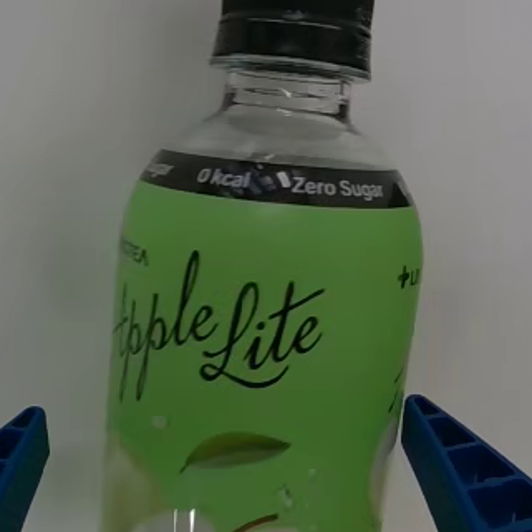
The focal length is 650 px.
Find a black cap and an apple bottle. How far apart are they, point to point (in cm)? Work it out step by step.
Black cap: pixel (295, 5), depth ≈ 11.9 cm
Apple bottle: pixel (254, 431), depth ≈ 11.4 cm
Difference across the image ≈ 7.7 cm
Depth difference = 11.9 - 11.4 = 0.5 cm
Total distance = √(difference across the image² + depth difference²) = √(7.7² + 0.5²) = 7.7 cm
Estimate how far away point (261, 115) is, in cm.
12.4
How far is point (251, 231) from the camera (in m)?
0.110
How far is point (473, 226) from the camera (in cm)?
20.0
